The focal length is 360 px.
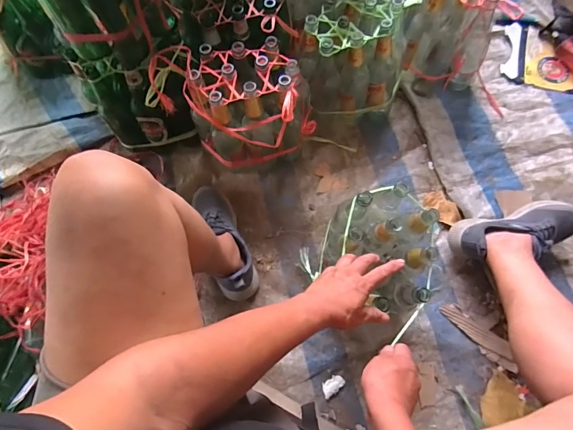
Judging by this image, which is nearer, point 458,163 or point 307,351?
point 307,351

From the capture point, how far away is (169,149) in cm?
92.1

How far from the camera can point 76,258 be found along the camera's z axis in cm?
32.3

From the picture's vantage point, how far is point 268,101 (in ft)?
2.582

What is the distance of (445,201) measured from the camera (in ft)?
2.898

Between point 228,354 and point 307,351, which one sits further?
point 307,351

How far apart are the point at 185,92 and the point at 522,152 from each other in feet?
2.730

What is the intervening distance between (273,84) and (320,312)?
0.478 metres

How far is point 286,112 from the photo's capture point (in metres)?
0.685

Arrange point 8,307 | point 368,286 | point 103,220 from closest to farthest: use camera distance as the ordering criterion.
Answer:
1. point 103,220
2. point 368,286
3. point 8,307

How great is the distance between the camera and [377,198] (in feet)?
2.342

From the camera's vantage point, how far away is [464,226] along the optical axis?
0.806 metres

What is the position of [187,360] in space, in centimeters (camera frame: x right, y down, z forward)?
(-8.9, 13.2, 32.4)

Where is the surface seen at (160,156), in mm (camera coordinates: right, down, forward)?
(-320, -150, 917)

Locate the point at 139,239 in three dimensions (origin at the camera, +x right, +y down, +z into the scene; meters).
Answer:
(-0.143, 0.024, 0.348)

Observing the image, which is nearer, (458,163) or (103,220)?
(103,220)

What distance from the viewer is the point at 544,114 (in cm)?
94.5

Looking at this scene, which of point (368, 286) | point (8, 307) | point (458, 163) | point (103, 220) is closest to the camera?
point (103, 220)

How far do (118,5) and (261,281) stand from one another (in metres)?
0.605

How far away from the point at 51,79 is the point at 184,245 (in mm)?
919

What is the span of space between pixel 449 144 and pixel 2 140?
114.3cm

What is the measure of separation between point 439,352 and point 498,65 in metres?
0.783

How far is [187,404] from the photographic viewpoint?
31.0 centimetres
